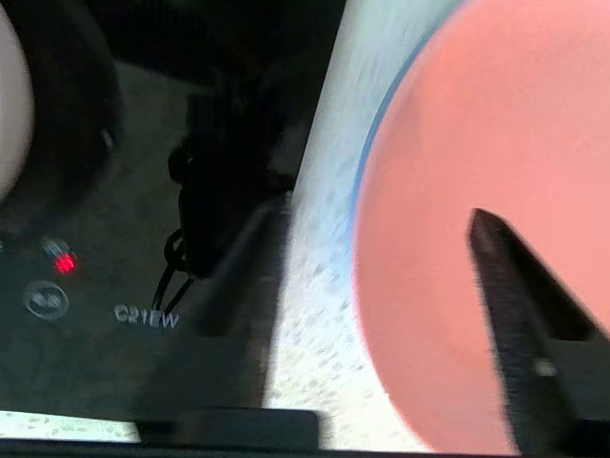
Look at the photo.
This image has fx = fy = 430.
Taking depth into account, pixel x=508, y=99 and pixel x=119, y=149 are 0.145 m apart.
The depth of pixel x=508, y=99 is 0.160 m.
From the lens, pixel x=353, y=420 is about 0.199 m away.
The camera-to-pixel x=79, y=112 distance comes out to 0.150 m.
